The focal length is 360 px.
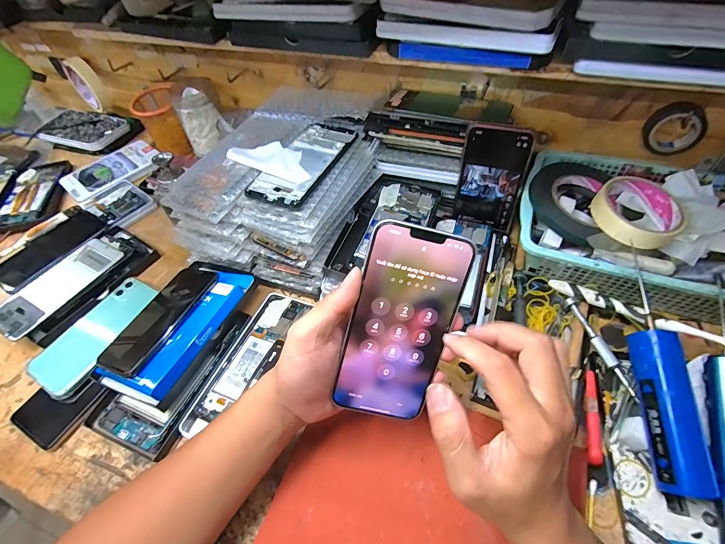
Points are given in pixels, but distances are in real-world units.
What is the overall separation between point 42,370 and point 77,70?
21.56 inches

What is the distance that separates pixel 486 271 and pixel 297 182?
0.792ft

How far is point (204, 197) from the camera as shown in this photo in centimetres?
41.2

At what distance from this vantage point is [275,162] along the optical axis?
1.410 ft

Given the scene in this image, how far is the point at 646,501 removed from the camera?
1.009 ft

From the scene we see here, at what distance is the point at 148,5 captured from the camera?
0.496m

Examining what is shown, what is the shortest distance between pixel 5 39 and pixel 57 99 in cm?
12.9

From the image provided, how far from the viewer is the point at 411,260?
26.5cm

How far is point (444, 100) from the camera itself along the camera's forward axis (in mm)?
479

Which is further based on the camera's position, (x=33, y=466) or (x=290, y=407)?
(x=33, y=466)

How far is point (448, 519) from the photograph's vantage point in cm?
31.0

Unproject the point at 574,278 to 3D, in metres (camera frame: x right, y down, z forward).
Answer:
(0.240, 0.007, 0.414)

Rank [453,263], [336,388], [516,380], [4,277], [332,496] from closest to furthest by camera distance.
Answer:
[516,380] → [453,263] → [336,388] → [332,496] → [4,277]

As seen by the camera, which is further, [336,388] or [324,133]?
[324,133]

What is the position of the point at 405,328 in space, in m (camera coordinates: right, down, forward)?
(0.033, 0.044, 0.282)

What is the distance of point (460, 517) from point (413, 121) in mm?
420

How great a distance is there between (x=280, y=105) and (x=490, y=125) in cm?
29.2

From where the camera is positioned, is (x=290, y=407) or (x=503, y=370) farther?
(x=290, y=407)

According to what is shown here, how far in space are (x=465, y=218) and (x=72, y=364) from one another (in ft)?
1.636

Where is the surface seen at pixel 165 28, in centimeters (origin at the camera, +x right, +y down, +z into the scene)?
(-26.7, -33.1, 49.6)

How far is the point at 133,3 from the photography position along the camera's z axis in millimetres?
492

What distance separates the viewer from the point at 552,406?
0.231 metres

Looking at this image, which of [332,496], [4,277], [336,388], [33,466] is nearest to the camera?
[336,388]
